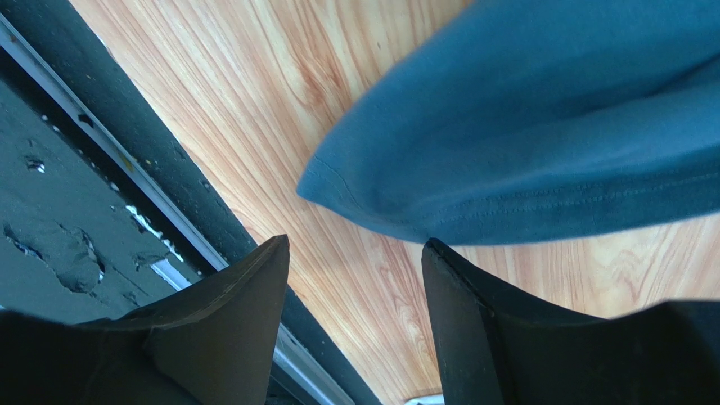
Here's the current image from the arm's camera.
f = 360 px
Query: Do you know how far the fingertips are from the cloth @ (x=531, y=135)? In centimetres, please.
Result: Roughly 8 centimetres.
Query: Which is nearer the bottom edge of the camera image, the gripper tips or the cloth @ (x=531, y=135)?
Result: The gripper tips.
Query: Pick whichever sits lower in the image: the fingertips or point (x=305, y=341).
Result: Point (x=305, y=341).
